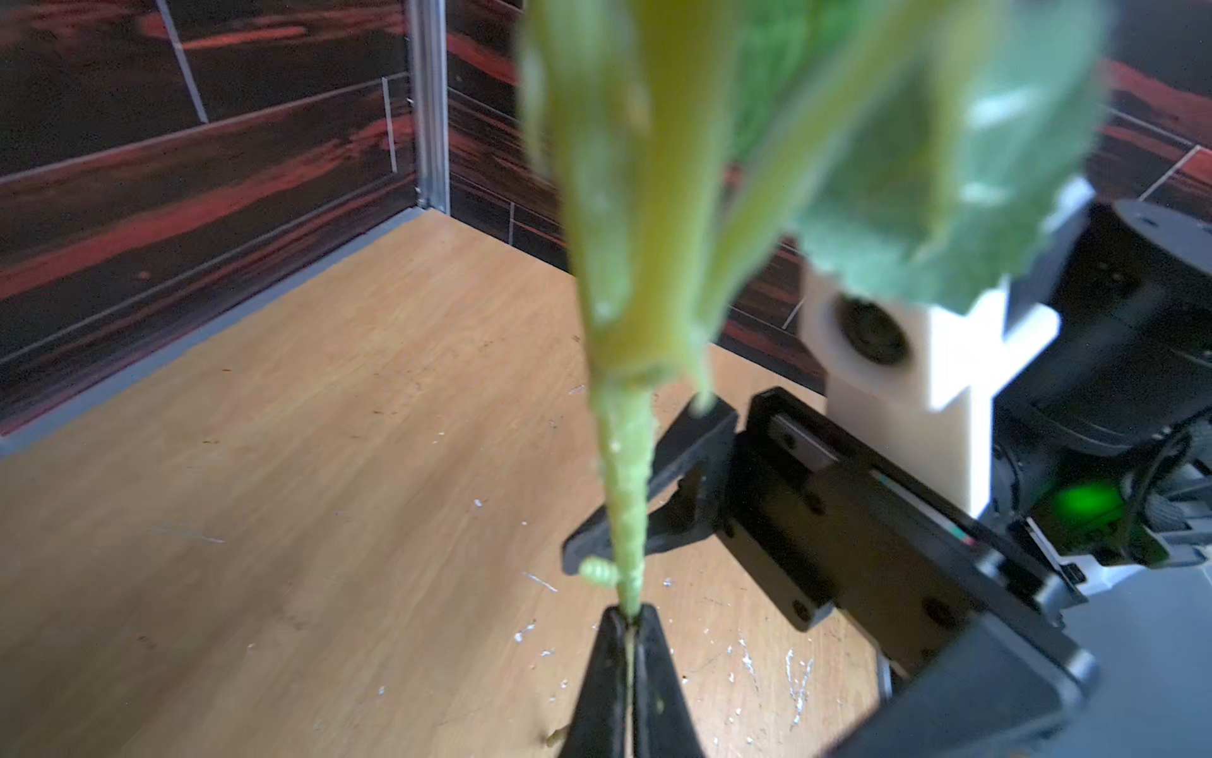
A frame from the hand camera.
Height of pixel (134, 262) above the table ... 69 mm
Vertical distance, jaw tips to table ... 270 mm
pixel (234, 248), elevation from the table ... 44 mm
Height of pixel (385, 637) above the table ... 0 mm
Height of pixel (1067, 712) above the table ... 289 mm
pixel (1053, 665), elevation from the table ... 291 mm
